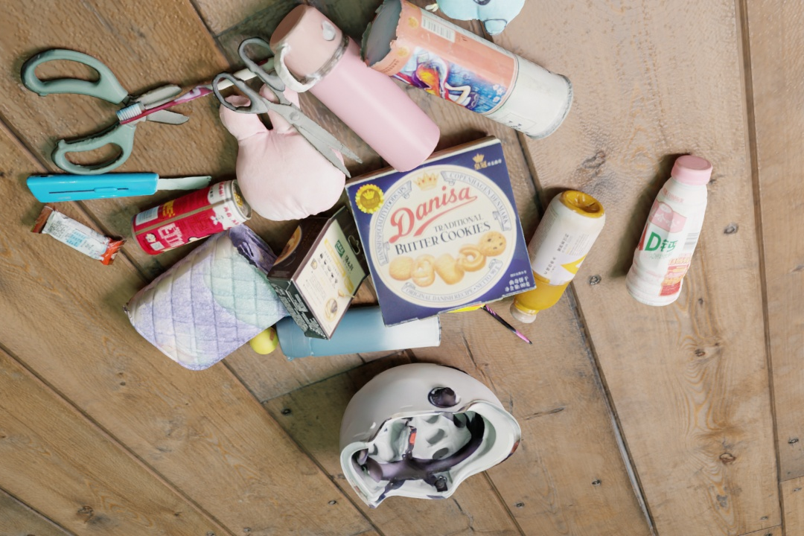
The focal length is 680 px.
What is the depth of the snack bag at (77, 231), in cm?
82.0
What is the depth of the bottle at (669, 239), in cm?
85.5
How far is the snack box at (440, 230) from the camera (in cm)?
79.4
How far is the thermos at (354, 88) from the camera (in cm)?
69.3
